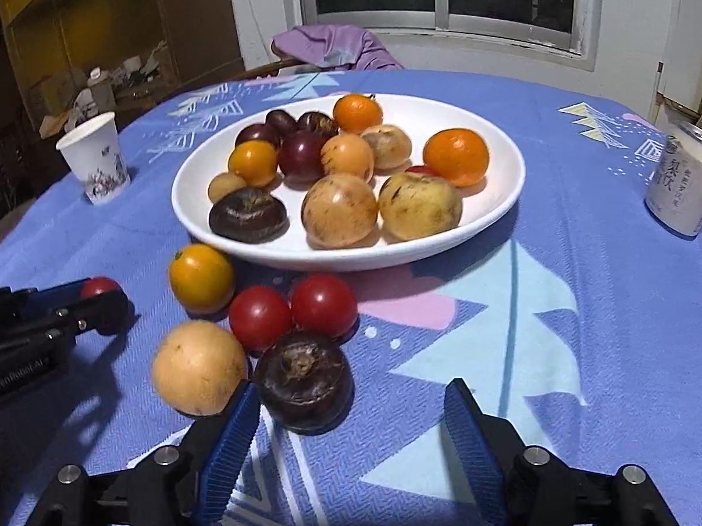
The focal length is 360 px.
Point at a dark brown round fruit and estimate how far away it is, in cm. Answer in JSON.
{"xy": [304, 381], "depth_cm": 13.7}
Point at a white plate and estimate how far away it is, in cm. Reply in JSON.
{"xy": [420, 116], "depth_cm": 30.8}
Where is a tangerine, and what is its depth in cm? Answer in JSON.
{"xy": [456, 153], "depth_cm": 21.2}
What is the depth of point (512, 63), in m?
1.002
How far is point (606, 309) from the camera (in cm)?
17.0
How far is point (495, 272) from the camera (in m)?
0.197
